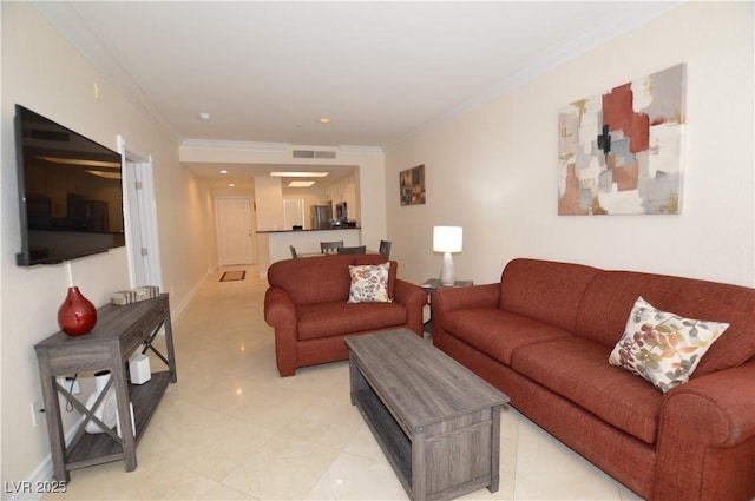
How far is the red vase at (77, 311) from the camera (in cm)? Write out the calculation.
Edges: (75, 286), (75, 336)
True span ≈ 25.4 cm
Apparent span = 336 - 286 = 50 px
Focal length ≈ 360 px
Distance = focal length × true span / apparent span = 360 × 25.4 / 50 = 182.9 cm
